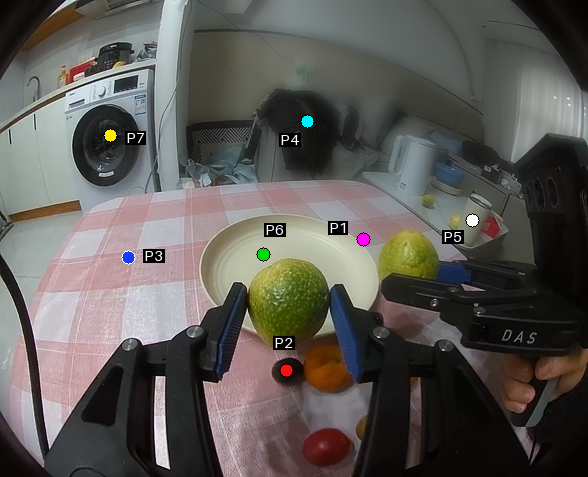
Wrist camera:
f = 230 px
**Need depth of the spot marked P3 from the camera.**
26.0 cm.

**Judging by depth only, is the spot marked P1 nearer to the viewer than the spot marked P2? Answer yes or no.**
No.

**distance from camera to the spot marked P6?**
28.6 cm.

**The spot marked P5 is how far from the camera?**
47.9 cm.

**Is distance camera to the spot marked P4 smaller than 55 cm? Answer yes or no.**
No.

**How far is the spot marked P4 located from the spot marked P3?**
96.0 cm.

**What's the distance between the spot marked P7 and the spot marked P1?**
159.0 cm.

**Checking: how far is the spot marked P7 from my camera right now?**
103.8 cm.

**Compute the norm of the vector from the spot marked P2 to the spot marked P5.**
62.6 cm.

